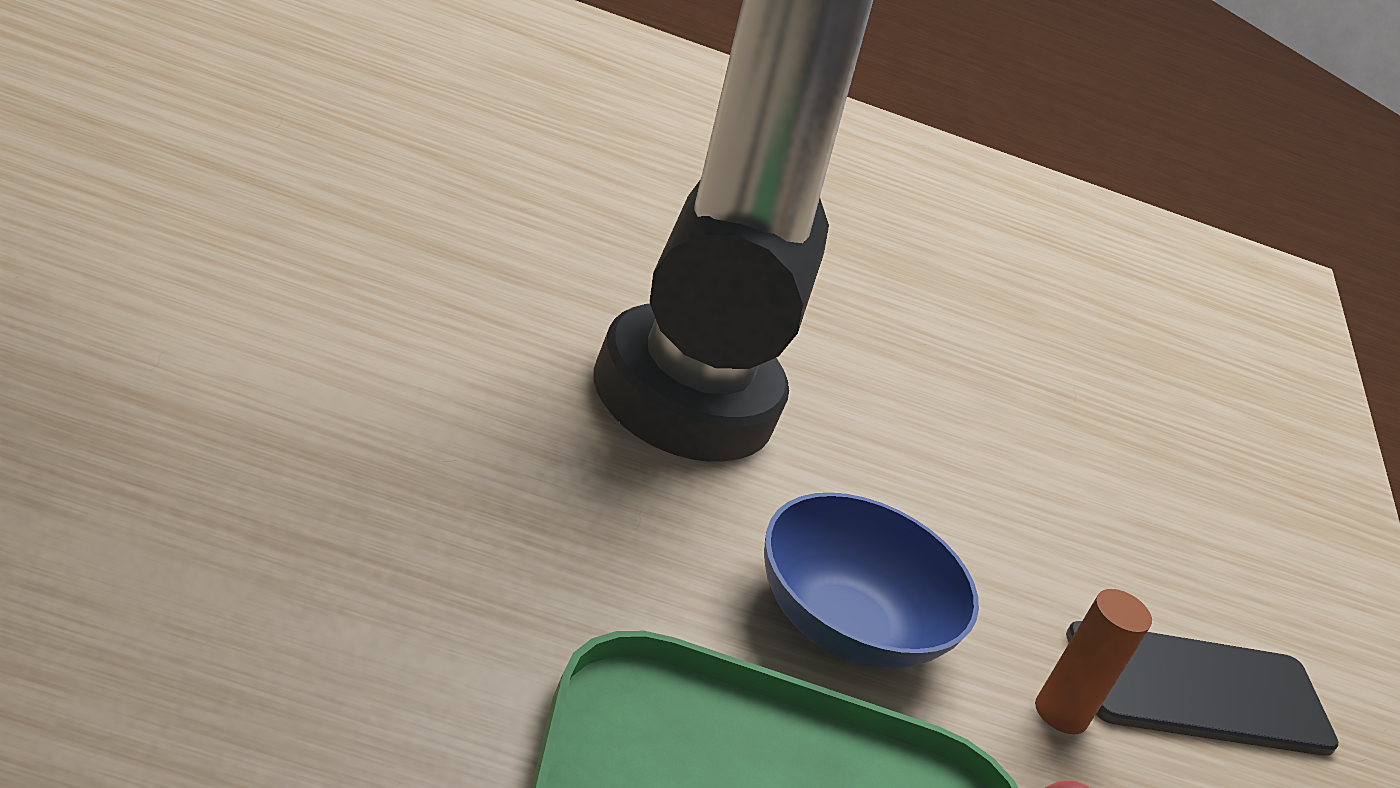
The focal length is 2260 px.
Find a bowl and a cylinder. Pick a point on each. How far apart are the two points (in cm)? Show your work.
Bowl: at (868, 580), depth: about 128.9 cm
Cylinder: at (1093, 661), depth: about 122.1 cm
Offset across the image: about 12.2 cm
Depth offset = 128.9 - 122.1 = 6.8 cm
Straight-line distance = sqrt(offset across the image^2 + depth offset^2) = sqrt(12.2^2 + 6.8^2) = 14.0 cm
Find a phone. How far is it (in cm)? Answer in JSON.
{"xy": [1219, 695], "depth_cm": 131.1}
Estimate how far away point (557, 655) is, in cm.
116.3
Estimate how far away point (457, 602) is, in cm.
116.9
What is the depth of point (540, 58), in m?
1.65
